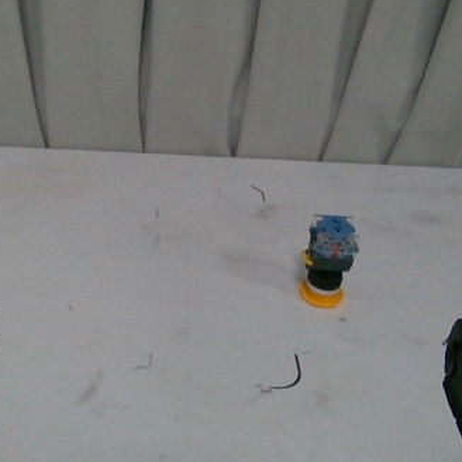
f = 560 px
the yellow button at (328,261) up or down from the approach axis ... Down.
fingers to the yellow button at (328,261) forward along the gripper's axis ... 11.5in.
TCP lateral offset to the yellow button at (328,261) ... Right: 5.1in.
